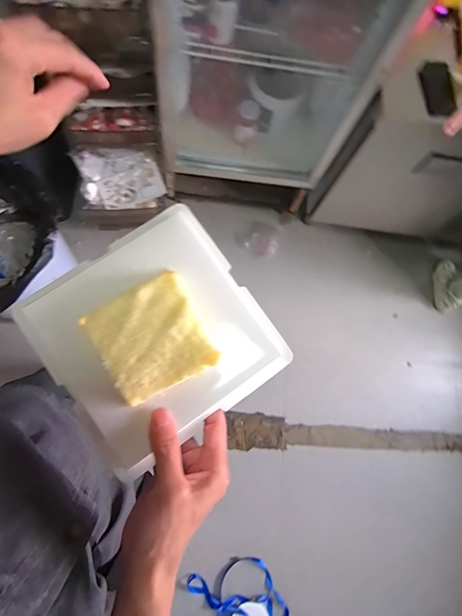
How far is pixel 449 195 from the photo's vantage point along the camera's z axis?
4.468ft

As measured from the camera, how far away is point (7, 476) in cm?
30.0

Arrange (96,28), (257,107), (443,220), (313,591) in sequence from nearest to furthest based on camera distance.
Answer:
(96,28)
(257,107)
(313,591)
(443,220)

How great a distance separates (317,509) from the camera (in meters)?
1.461

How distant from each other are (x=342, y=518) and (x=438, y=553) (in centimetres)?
38.2

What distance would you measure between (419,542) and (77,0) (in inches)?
82.22

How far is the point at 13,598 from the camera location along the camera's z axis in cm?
22.3

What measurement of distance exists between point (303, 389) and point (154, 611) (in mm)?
1442

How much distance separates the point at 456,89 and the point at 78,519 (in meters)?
1.277

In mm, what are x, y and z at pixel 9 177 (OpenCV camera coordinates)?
(-688, -403, 1055)

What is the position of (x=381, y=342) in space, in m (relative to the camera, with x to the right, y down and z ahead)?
(0.721, 0.168, 1.669)

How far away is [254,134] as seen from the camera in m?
1.330

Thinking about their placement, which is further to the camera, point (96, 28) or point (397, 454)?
point (397, 454)

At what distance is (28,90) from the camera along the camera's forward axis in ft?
0.866

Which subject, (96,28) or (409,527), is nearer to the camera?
(96,28)

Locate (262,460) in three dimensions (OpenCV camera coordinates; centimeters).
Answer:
(14.0, 69.0, 155.8)

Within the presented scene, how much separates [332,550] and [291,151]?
162.7cm

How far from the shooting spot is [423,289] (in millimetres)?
1755

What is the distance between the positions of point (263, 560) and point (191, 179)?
1.659 m

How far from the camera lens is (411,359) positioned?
1.613m

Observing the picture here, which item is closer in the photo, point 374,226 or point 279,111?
point 279,111

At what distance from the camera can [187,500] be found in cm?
26.2

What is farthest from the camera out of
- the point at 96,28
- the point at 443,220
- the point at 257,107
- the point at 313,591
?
the point at 443,220
